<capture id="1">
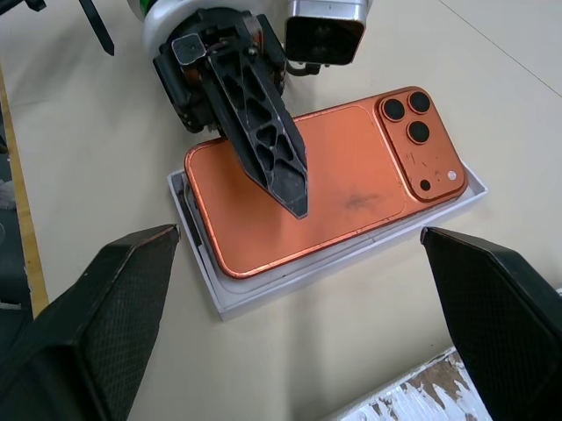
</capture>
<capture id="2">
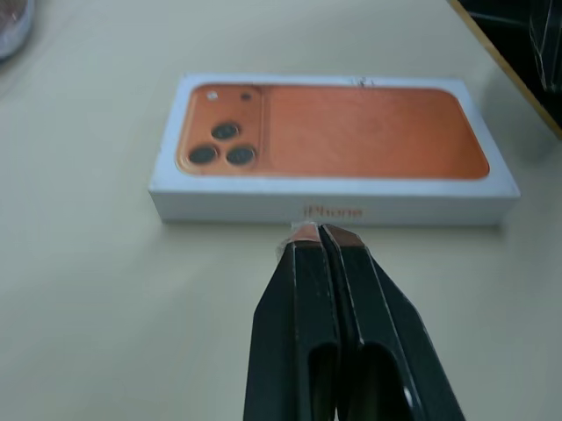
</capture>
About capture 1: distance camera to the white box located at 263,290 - 18.7 cm
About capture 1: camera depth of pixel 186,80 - 15.8 cm
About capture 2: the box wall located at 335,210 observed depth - 16.2 cm
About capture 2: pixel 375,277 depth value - 6.8 cm
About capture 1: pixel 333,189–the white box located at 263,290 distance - 6.7 cm
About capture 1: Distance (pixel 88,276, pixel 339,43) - 16.3 cm
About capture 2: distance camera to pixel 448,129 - 18.2 cm
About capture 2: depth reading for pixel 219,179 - 15.7 cm
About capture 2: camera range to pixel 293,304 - 6.3 cm
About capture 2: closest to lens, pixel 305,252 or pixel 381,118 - pixel 305,252
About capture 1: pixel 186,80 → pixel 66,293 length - 12.2 cm
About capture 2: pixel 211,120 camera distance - 17.8 cm
